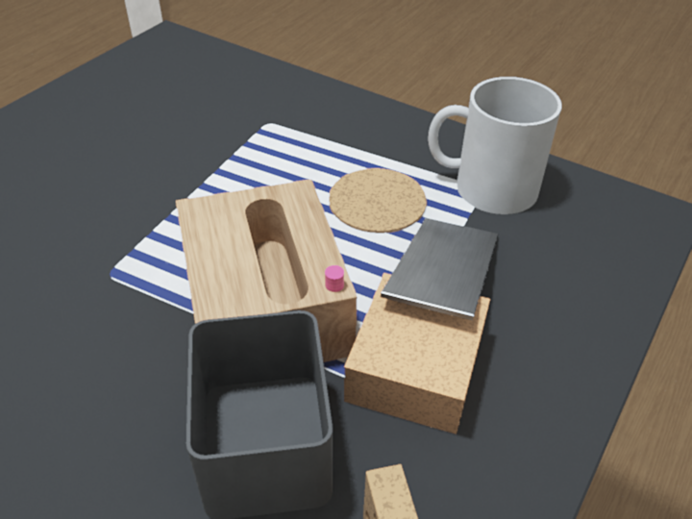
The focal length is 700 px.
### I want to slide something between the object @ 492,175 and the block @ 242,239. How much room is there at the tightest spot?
15 cm

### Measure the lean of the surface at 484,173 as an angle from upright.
0°

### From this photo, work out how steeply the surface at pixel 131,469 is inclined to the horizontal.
0°

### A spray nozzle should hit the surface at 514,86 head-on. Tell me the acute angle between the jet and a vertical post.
90°

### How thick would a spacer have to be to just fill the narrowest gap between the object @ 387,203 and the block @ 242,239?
4 cm

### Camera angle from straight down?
46°

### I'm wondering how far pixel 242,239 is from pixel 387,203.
20 cm

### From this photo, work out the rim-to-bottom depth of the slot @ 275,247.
5 cm

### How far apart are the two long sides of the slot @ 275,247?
3 cm

